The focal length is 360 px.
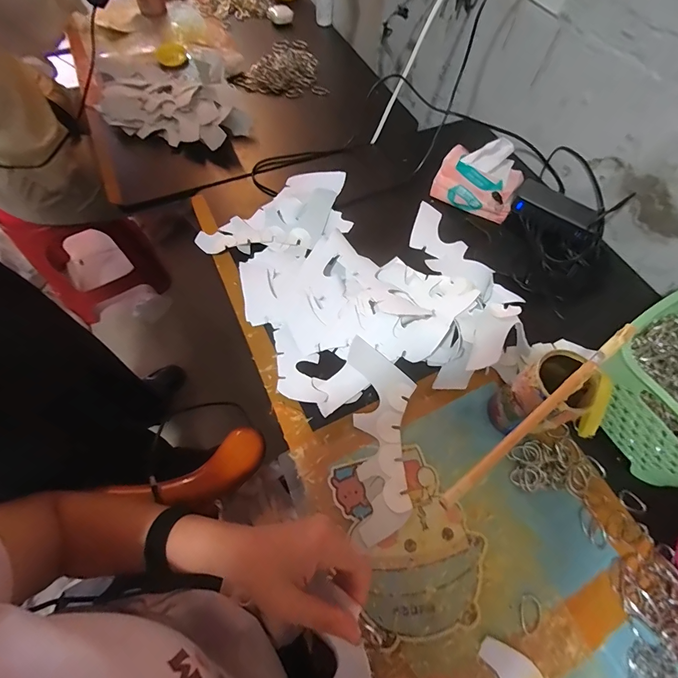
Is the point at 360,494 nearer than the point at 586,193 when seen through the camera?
Yes

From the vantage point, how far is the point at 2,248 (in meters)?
1.234

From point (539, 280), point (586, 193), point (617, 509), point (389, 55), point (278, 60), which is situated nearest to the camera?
point (617, 509)

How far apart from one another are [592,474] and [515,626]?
186 millimetres

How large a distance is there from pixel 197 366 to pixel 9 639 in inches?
42.70

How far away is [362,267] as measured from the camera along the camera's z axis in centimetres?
52.0

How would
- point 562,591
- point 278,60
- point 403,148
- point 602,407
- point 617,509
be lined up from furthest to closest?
point 278,60 → point 403,148 → point 617,509 → point 562,591 → point 602,407

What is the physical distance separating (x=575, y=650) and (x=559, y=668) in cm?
2.3

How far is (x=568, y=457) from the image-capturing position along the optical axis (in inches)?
16.47

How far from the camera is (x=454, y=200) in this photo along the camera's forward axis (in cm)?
60.2

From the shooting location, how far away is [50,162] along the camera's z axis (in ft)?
2.593

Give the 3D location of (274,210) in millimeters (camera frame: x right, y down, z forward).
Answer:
(-104, -206, 575)

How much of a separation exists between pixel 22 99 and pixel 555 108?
1.048 m

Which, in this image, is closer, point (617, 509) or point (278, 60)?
point (617, 509)

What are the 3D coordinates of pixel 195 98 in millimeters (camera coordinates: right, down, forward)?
(-270, -452, 673)

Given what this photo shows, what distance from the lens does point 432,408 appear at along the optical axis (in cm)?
44.9

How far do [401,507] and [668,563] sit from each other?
285 millimetres

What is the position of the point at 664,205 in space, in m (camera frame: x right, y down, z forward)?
(0.464, -0.190, 0.509)

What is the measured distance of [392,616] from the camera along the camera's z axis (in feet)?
1.151

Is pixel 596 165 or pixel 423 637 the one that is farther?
pixel 596 165

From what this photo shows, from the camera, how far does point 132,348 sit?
130.9 centimetres

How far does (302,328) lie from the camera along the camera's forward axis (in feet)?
1.592

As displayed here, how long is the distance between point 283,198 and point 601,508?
603 millimetres
